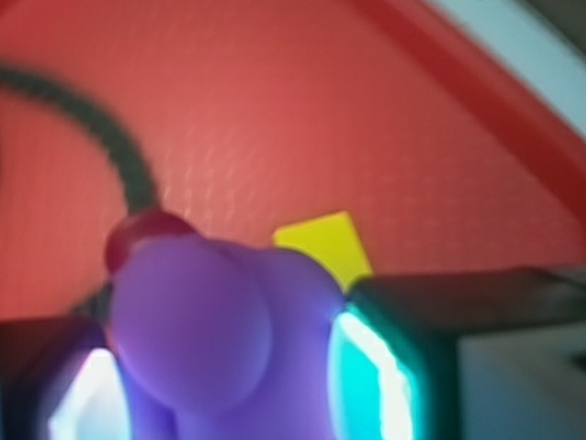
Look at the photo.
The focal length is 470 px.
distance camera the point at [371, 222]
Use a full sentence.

In camera coordinates, the point at [371, 222] has a depth of 19.1 cm.

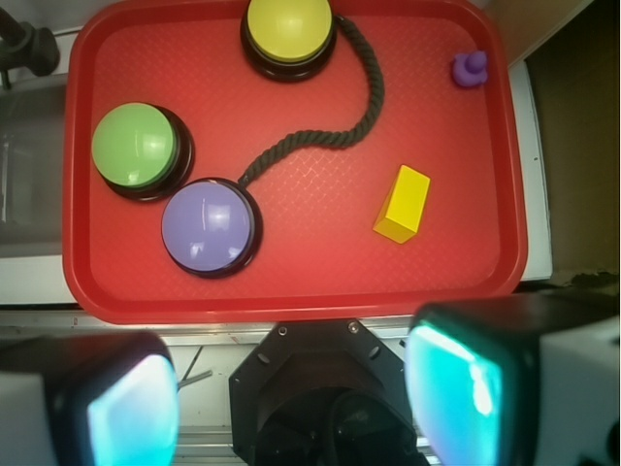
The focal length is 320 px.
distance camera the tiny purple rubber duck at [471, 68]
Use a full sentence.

In camera coordinates, the tiny purple rubber duck at [471, 68] has a depth of 28.9 cm.

